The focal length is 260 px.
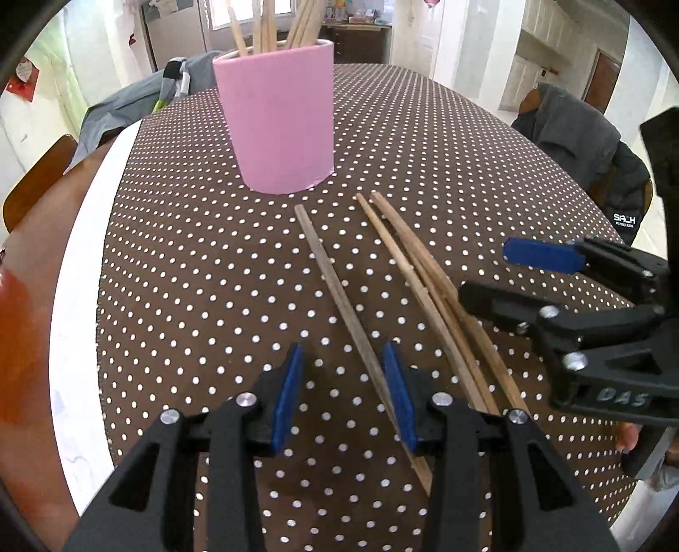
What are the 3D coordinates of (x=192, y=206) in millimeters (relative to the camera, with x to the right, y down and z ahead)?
(-121, -63, 181)

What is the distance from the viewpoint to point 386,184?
19.3 cm

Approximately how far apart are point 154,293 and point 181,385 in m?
0.067

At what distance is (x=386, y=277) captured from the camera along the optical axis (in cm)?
15.1

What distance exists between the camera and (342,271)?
0.152 m

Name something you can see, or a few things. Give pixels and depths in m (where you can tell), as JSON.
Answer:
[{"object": "grey jacket", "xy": [581, 139]}, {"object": "pink cup", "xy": [278, 114], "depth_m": 0.129}, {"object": "single darker chopstick", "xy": [339, 293], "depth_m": 0.142}, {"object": "dotted tablecloth", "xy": [178, 271], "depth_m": 0.150}]

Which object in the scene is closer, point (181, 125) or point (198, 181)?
point (198, 181)

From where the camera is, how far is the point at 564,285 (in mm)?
151

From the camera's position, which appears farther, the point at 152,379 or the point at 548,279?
the point at 548,279

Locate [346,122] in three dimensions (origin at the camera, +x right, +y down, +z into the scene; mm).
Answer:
(5, -178, 250)

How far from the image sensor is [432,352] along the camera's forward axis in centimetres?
12.8

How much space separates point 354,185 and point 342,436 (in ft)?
0.554

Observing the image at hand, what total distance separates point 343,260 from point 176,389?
0.123 meters

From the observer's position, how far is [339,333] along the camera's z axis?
0.133 m

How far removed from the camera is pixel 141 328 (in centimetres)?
12.9

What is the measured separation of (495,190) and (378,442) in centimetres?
22.6

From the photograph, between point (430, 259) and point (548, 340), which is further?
point (430, 259)

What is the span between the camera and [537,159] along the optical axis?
252 mm
